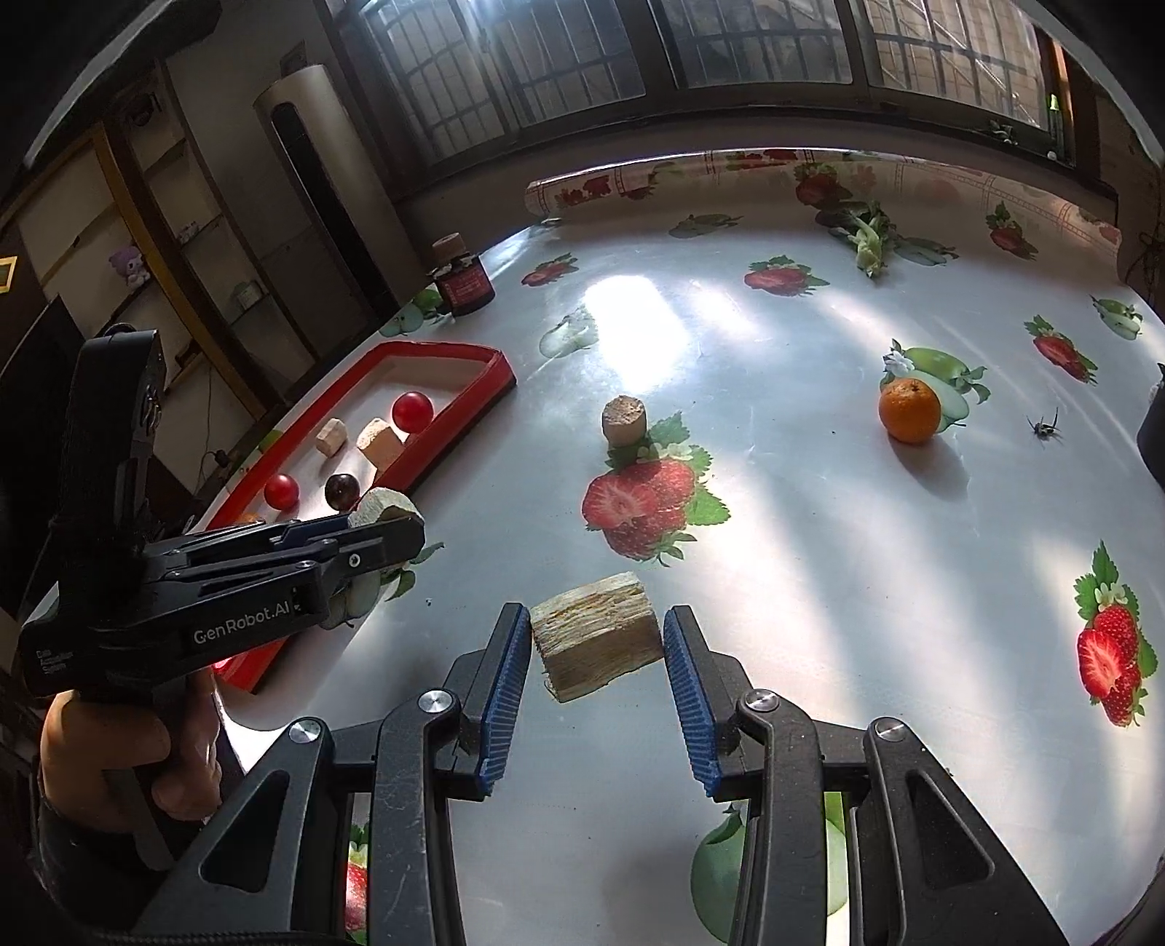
estimated depth of the similar pale chunk at (596, 632)	0.113 m.
estimated depth of the small orange at (908, 405)	0.182 m.
estimated width of the similar pale chunk at (596, 632)	0.032 m.
distance the small orange at (908, 405) to the similar pale chunk at (596, 632)	0.191 m.
